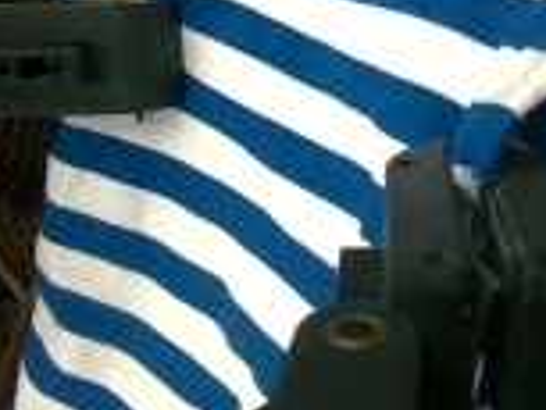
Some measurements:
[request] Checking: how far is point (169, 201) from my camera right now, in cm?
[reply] About 16.9 centimeters.
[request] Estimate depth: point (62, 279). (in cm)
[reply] About 18.6 centimeters.
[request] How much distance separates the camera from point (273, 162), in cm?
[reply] Looks like 14.7 centimeters.
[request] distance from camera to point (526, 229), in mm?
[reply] 78 millimeters or so.
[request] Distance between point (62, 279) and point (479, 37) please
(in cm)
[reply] Approximately 11.5 centimeters.
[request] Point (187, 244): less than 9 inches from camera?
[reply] yes
